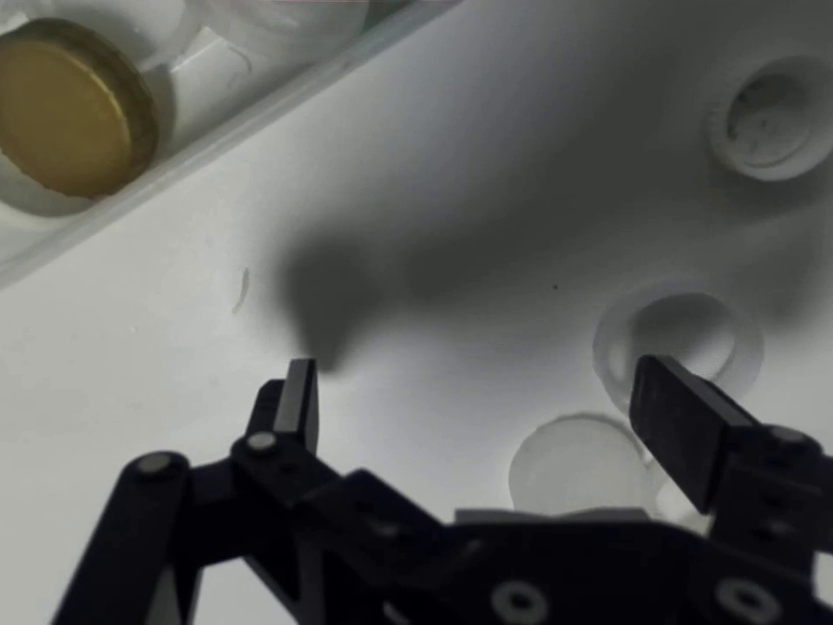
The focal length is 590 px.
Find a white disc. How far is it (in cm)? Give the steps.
Pixel: (579, 460)
Endpoints: (510, 464), (646, 464)
Span in the image = 646 - 510 = 136 px
Real span ~ 4.0 cm
Depth = focal length * real span / span in the image = 590 * 4.0 / 136 = 17.4 cm
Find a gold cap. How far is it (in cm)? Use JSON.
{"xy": [66, 108], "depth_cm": 13.1}
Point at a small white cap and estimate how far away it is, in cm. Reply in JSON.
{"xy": [777, 121], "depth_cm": 14.1}
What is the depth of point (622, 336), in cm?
16.3
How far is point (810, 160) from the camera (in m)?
0.144
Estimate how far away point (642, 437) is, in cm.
15.6
